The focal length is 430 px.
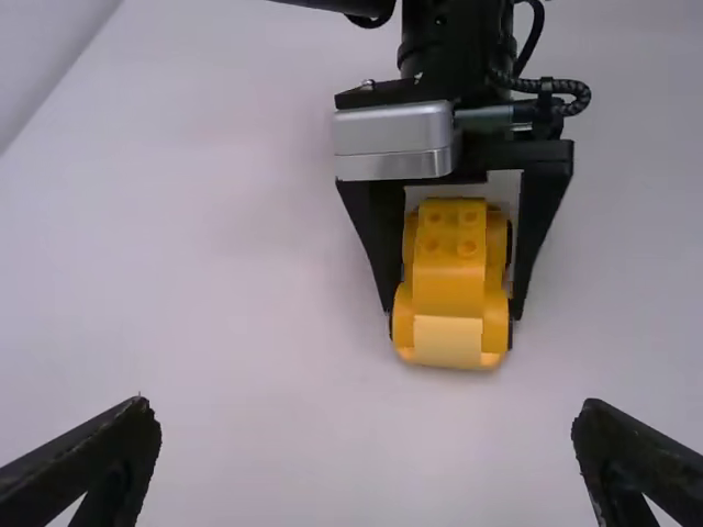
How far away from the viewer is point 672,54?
30.0cm

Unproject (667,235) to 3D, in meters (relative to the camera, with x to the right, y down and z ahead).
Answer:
(0.171, -0.018, 0.237)

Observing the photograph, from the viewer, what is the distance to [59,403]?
262 mm

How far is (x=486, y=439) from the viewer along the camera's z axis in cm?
20.5

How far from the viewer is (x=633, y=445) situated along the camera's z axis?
75 millimetres

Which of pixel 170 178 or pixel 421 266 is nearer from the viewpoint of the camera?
pixel 421 266

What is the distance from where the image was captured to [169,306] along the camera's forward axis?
0.919 ft

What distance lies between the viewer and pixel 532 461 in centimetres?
19.7

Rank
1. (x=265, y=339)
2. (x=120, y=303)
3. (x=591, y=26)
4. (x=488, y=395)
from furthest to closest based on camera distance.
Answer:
(x=591, y=26)
(x=120, y=303)
(x=265, y=339)
(x=488, y=395)

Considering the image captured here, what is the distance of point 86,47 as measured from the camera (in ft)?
1.648

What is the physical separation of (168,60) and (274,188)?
23.2 cm

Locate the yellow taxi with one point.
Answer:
(452, 275)

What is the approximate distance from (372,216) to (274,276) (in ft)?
0.316

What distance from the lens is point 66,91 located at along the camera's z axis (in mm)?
441

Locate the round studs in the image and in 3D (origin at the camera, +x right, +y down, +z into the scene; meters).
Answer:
(470, 247), at (0.050, -0.009, 0.194)

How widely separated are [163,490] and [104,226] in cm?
20.6

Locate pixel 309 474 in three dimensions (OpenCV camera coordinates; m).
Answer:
(-0.026, 0.104, 0.213)

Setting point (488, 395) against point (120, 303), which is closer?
point (488, 395)

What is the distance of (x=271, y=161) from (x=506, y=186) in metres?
0.173
